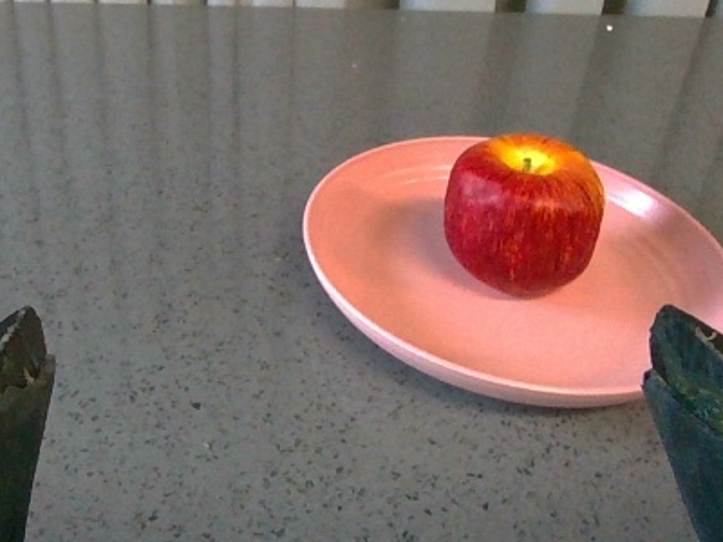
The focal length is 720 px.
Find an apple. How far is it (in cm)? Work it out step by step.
Location: (526, 192)
Opposite edges: (502, 292), (541, 136)
Size in the image = sqrt((541 - 502)^2 + (292 - 136)^2) = 161 px
Physical size: about 7.3 cm
Depth = focal length * physical size / size in the image = 720 * 7.3 / 161 = 32.6 cm
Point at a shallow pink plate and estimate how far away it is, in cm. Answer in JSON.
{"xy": [570, 345], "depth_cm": 31.4}
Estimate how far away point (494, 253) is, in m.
0.314
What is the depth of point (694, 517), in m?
0.089
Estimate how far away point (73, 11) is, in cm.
72.2
